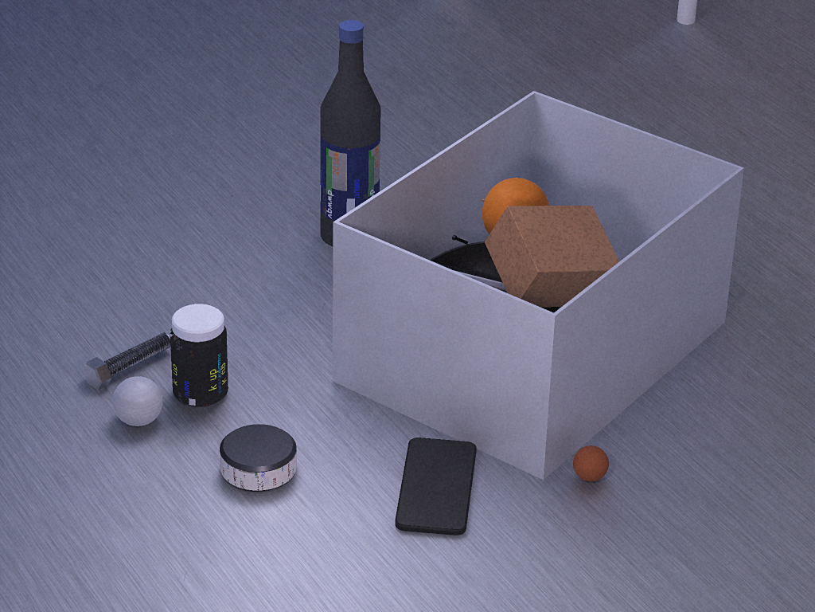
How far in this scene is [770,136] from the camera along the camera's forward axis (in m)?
3.116

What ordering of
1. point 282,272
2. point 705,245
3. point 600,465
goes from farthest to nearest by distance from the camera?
point 282,272
point 705,245
point 600,465

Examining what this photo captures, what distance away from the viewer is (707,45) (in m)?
3.345

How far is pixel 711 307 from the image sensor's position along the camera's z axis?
2.673m

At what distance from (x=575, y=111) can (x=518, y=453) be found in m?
0.484

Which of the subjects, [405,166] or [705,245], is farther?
[405,166]

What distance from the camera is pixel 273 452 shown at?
2.431m

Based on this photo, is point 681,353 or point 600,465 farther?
point 681,353

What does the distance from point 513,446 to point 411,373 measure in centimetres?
14.8

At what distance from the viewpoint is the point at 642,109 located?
3.174m

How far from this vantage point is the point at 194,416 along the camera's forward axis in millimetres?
2540

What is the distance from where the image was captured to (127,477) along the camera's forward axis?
2444mm

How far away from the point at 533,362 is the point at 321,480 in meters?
0.274

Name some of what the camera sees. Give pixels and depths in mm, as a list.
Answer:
- ball (590,463): 2431 mm
- box (549,252): 2462 mm

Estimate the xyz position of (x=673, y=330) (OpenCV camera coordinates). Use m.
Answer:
(0.314, 0.029, 2.604)

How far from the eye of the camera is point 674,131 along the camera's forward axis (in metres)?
3.121

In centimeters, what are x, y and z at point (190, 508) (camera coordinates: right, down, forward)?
(-23.6, 22.0, 240.1)

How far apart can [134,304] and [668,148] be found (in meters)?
0.682
